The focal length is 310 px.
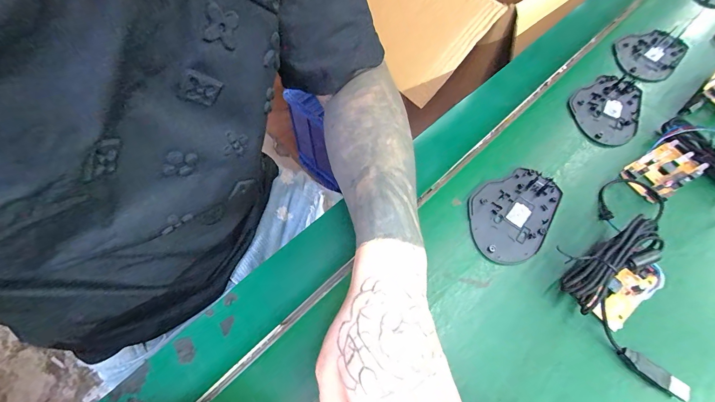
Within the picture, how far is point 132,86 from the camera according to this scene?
0.188 m

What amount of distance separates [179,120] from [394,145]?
0.161 metres

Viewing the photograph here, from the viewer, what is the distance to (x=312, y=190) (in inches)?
18.59

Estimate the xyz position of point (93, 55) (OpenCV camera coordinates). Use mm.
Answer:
(-134, -74, 158)

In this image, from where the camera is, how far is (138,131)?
205 mm

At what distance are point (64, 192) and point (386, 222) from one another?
192 mm

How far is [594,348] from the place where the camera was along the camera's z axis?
0.253m

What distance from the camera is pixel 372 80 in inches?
11.47

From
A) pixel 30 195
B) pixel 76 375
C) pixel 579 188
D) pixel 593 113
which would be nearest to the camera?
pixel 30 195

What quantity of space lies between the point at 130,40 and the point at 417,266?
214mm

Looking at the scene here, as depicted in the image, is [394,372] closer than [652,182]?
Yes

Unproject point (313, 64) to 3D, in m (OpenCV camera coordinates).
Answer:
(-0.038, -0.120, 0.274)

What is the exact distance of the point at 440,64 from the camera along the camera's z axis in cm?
48.8

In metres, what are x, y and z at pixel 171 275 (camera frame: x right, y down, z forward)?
(-0.190, 0.076, 0.318)

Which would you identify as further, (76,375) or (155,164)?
(76,375)

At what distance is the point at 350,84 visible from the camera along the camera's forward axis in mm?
293

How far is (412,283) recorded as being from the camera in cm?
20.9

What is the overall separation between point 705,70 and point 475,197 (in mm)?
383

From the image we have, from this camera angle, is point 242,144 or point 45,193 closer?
point 45,193

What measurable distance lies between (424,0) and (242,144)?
41.6 cm

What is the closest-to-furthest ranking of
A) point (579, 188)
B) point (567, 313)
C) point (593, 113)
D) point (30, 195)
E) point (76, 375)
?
point (30, 195) < point (567, 313) < point (579, 188) < point (593, 113) < point (76, 375)

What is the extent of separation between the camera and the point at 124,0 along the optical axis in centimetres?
15.6

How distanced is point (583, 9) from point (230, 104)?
0.630 metres
